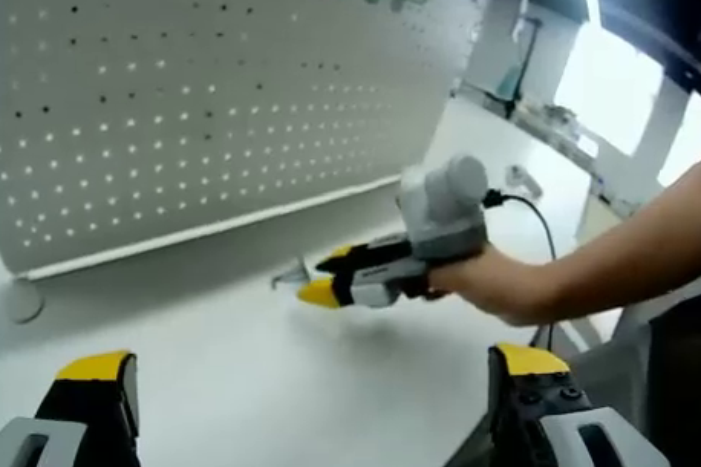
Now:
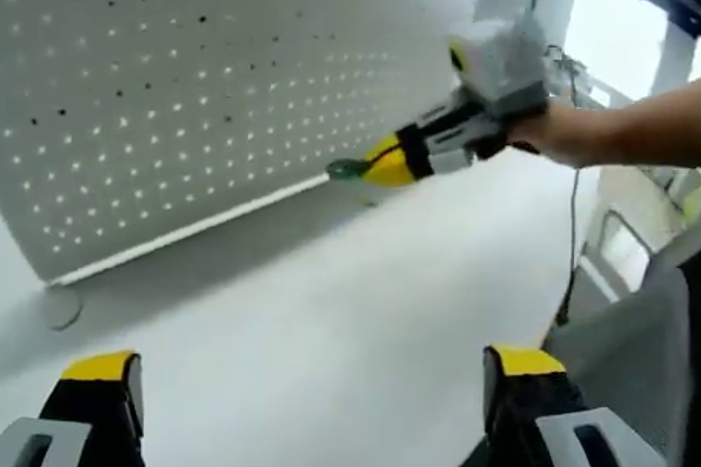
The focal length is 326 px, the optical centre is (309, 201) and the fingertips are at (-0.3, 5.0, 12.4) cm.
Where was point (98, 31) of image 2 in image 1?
[91, 32]
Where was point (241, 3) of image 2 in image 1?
[234, 22]
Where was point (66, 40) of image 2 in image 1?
[60, 37]
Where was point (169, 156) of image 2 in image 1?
[144, 167]
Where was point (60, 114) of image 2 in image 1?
[44, 110]
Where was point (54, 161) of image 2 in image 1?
[33, 156]
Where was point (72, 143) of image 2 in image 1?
[53, 140]
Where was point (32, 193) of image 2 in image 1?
[9, 185]
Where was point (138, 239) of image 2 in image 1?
[107, 244]
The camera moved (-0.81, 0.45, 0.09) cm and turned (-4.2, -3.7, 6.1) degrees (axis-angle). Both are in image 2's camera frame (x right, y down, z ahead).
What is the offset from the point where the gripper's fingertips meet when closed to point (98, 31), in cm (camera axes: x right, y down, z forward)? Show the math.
Match in image 1: (91, 32)
Lens distortion: too large to triangulate
Depth by eye ≈ 18.3 cm
Right of the camera ≈ -15.9 cm
Down from the camera ≈ -12.8 cm
From the fingertips = (right, down, depth) - fingertips = (-15.9, -12.8, 18.3) - (-0.3, 5.0, 12.4) = (-15.6, -17.8, 5.9) cm
Is that point where the fingertips would close? no
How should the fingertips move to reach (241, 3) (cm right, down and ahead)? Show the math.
Match in image 1: (234, 22)
Lens distortion: too large to triangulate
Depth by eye ≈ 24.6 cm
Right of the camera ≈ -6.0 cm
Down from the camera ≈ -17.5 cm
From the fingertips = (right, down, depth) - fingertips = (-6.0, -17.5, 24.6) - (-0.3, 5.0, 12.4) = (-5.7, -22.5, 12.2) cm
Is that point where the fingertips would close? no
